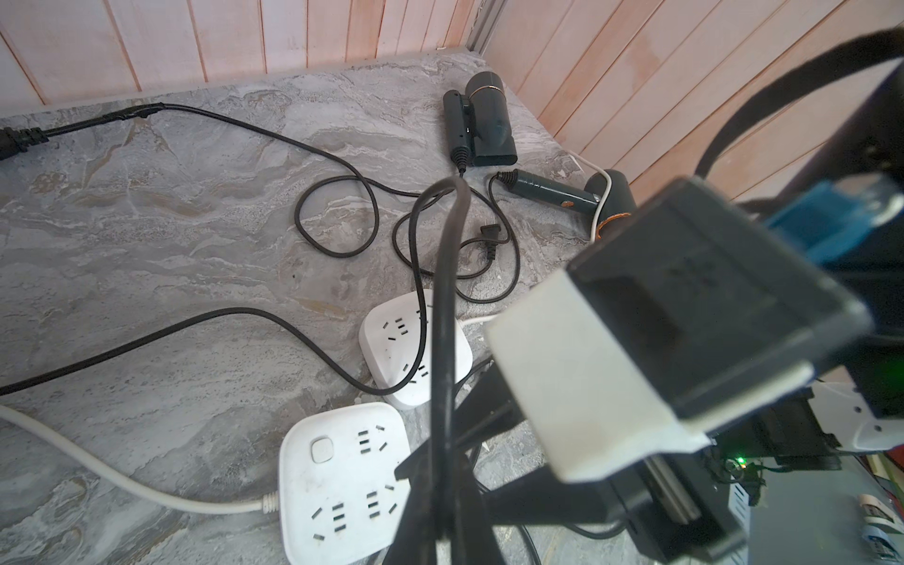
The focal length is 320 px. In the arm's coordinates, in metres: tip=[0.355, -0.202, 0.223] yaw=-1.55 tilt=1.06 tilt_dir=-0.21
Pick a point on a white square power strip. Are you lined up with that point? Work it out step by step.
White square power strip: pixel (343, 450)
Going straight down, the gripper lands at: (444, 468)
Gap right in the image ~ -0.010 m
Gap up in the image ~ 0.020 m
Image right, in the arm's axes = (cos(yaw), sin(yaw)) = (cos(-1.55), sin(-1.55)) = (0.021, -1.000)
Image up, in the arm's axes = (-sin(yaw), cos(yaw)) = (1.000, 0.021)
Move = gap right * image right + gap up * image up = -0.010 * (0.021, -1.000) + 0.020 * (1.000, 0.021) = (0.020, 0.010) m
Goal = tip + move = (0.355, -0.202) + (0.020, 0.010) = (0.375, -0.192) m
Distance to move = sqrt(0.020**2 + 0.010**2) = 0.022 m
Lined up (within 0.02 m)? 0.022 >= 0.02, so no
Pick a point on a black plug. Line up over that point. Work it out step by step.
Black plug: pixel (491, 230)
Going straight down, the gripper lands at: (444, 468)
Gap right in the image ~ 0.145 m
Gap up in the image ~ 0.280 m
Image right, in the arm's axes = (cos(yaw), sin(yaw)) = (cos(-1.55), sin(-1.55)) = (0.021, -1.000)
Image up, in the arm's axes = (-sin(yaw), cos(yaw)) = (1.000, 0.021)
Move = gap right * image right + gap up * image up = 0.145 * (0.021, -1.000) + 0.280 * (1.000, 0.021) = (0.283, -0.139) m
Goal = tip + move = (0.355, -0.202) + (0.283, -0.139) = (0.638, -0.341) m
Distance to move = sqrt(0.283**2 + (-0.139)**2) = 0.315 m
Lined up already (within 0.02 m)? 0.315 >= 0.02, so no
